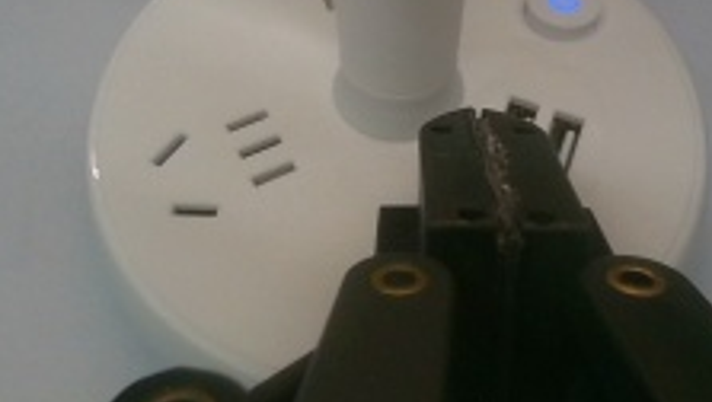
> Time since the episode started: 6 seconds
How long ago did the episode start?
The episode started 6 seconds ago.
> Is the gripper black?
Yes, the gripper is black.
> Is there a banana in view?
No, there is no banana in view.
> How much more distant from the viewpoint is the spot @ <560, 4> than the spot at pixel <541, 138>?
The front-to-back separation from the spot at pixel <541, 138> back to the spot @ <560, 4> is 4.1 cm.
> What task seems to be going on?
Reaching toward a white socket base.
